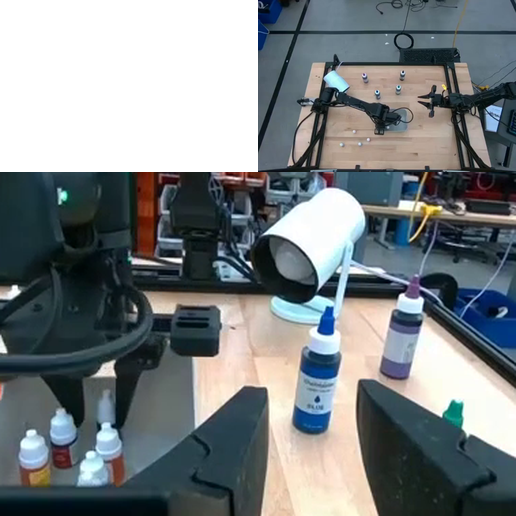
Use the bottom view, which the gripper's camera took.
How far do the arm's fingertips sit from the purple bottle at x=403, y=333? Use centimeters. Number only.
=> 37.4
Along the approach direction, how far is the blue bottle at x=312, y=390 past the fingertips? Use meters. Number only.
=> 0.229
